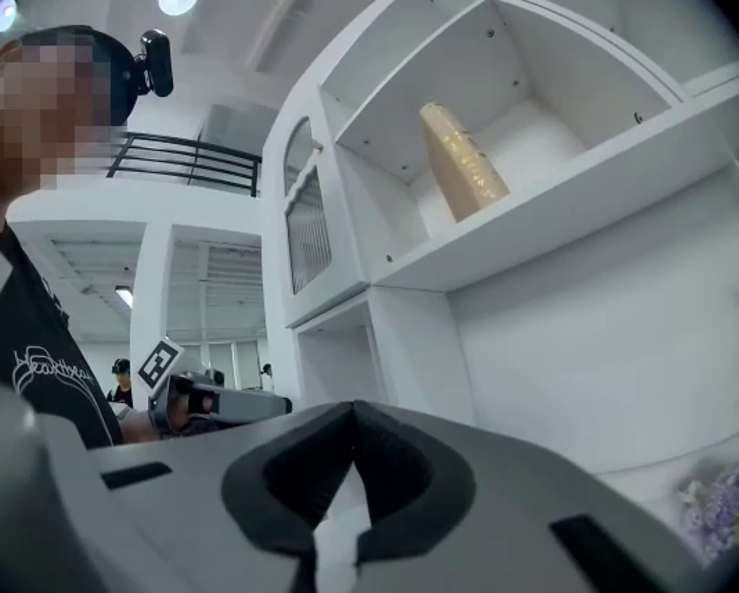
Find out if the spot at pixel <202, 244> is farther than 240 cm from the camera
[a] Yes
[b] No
b
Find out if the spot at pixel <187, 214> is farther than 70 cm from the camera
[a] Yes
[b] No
a
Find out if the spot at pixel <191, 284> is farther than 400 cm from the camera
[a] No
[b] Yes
a
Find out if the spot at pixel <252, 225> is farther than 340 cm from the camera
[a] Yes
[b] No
b
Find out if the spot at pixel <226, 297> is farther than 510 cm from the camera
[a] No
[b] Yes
a
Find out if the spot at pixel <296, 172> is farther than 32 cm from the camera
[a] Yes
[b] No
a
